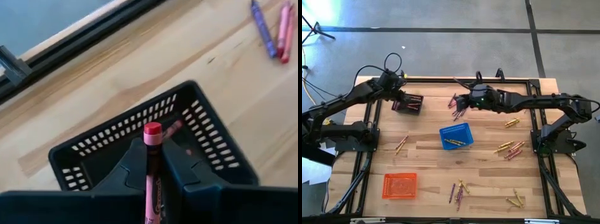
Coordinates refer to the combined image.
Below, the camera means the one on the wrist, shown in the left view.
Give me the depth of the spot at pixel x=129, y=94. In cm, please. From the viewpoint of this photo, the spot at pixel x=129, y=94 is 25.2 centimetres away.
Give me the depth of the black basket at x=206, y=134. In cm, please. From the viewpoint of this photo, the black basket at x=206, y=134 is 21.6 centimetres away.
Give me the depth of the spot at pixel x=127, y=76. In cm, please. From the viewpoint of this photo, the spot at pixel x=127, y=76 is 25.8 centimetres away.
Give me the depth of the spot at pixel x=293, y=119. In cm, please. From the viewpoint of this photo, the spot at pixel x=293, y=119 is 26.3 centimetres away.
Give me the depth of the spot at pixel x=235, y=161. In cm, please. From the viewpoint of this photo, the spot at pixel x=235, y=161 is 19.6 centimetres away.
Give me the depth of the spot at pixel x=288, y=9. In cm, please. From the viewpoint of this photo, the spot at pixel x=288, y=9 is 30.0 centimetres away.
